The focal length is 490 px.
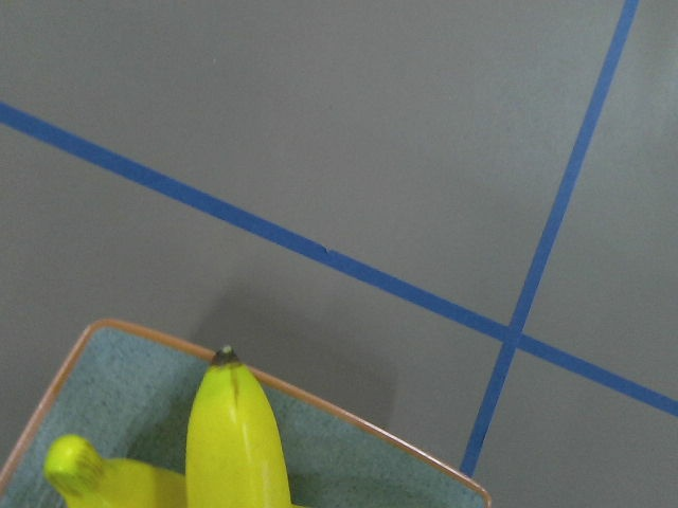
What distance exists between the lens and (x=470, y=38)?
0.31 metres

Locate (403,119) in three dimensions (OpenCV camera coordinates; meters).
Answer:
(0.039, -0.083, 0.299)

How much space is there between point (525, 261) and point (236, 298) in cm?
18.2

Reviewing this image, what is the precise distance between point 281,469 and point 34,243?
17.1cm

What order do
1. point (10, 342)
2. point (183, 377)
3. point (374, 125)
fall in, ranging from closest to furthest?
point (183, 377) < point (10, 342) < point (374, 125)

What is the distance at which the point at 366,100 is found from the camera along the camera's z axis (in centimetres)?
29.4

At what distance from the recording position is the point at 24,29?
0.26 metres

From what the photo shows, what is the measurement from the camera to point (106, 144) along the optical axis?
0.26m

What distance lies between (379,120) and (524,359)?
0.577 feet

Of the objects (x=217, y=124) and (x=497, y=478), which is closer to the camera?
(x=217, y=124)

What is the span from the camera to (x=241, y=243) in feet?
0.91

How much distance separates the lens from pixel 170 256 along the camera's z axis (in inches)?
10.56

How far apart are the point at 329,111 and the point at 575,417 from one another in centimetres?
25.0

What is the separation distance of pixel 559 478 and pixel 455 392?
0.310 feet

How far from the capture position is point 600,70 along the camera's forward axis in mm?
331

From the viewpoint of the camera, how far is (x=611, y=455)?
0.33 metres

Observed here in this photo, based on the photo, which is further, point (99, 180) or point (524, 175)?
point (524, 175)

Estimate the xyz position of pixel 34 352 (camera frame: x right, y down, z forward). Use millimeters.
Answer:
(-157, 50, 253)

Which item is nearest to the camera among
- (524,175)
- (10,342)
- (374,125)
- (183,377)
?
(183,377)

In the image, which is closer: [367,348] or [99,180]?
[99,180]

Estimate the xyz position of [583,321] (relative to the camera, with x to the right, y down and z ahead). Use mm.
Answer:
(160, 43, 323)

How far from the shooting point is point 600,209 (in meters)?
0.33

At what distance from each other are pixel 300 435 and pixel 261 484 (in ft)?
0.13
